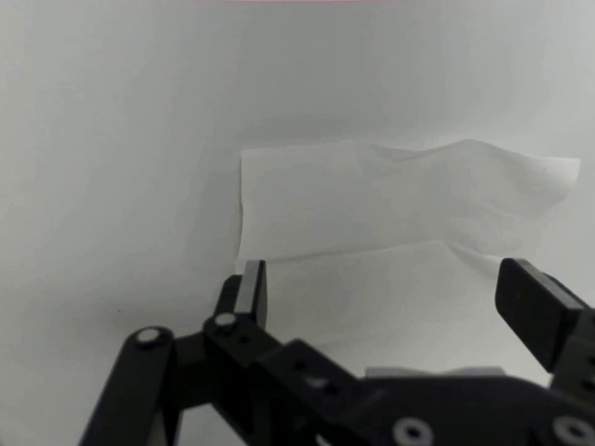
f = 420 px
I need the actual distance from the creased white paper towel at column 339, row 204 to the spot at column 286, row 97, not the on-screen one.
roughly 7.5cm
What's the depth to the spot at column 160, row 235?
Roughly 21.7cm from the viewpoint.
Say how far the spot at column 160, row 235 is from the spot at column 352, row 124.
Around 11.3cm, point to point.
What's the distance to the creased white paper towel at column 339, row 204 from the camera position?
Estimated at 24.4cm.
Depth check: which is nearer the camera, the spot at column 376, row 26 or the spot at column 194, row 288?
The spot at column 376, row 26 is closest.
